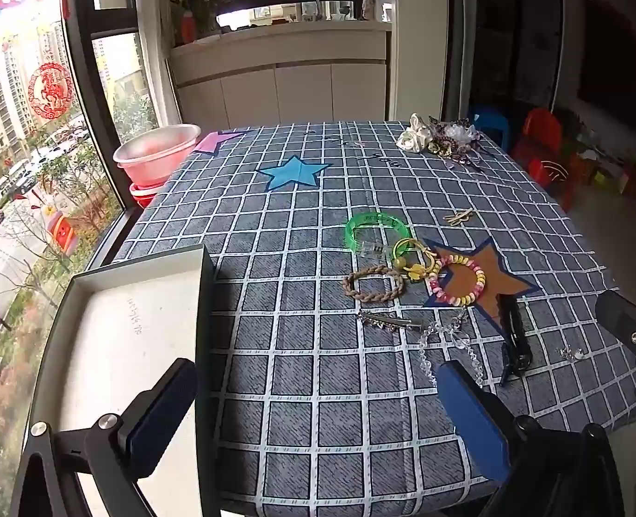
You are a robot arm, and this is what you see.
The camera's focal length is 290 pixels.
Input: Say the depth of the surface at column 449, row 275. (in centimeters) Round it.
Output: 29 cm
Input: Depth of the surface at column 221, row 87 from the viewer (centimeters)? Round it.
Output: 125 cm
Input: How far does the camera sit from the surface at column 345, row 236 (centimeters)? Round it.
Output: 34 cm
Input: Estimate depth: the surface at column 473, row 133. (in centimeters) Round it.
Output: 52 cm
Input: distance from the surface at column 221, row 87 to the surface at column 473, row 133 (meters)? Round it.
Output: 1.28 m
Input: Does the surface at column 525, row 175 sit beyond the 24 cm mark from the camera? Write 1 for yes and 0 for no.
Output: 1
